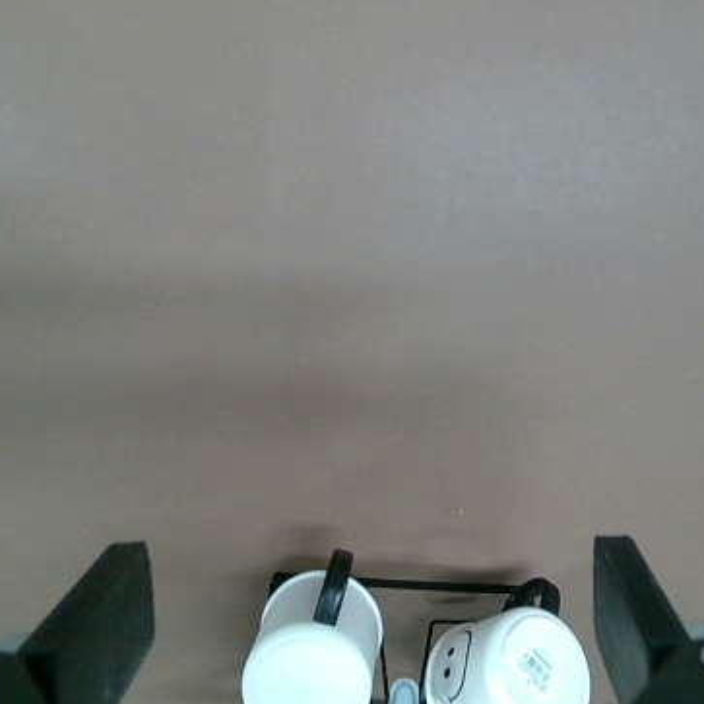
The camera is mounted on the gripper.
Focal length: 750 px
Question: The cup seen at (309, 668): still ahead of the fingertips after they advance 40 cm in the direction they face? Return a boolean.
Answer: false

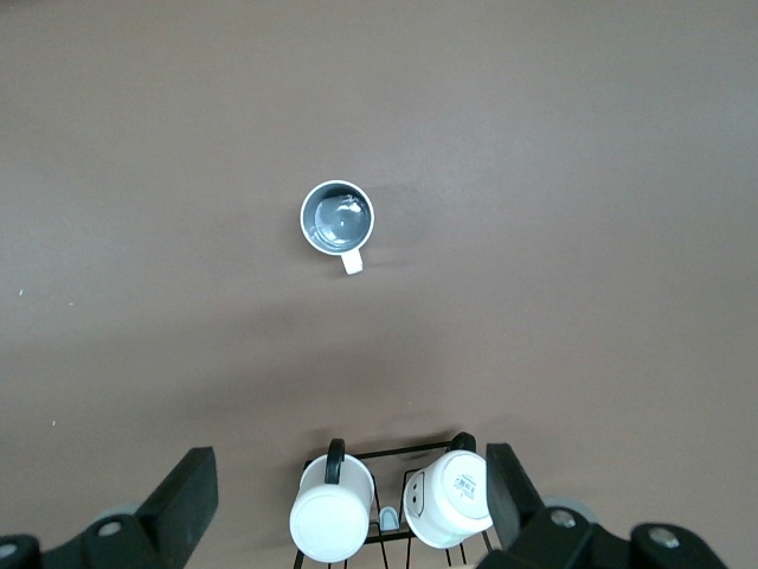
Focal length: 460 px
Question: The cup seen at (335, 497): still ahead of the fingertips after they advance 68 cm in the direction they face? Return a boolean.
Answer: false

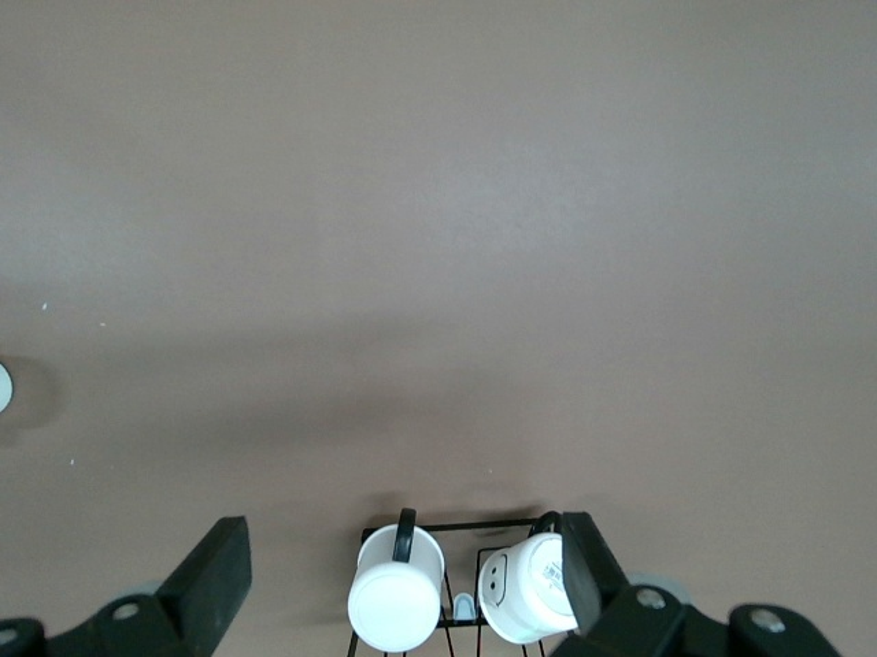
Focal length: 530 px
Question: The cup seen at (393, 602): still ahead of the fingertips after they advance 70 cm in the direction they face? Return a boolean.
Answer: false

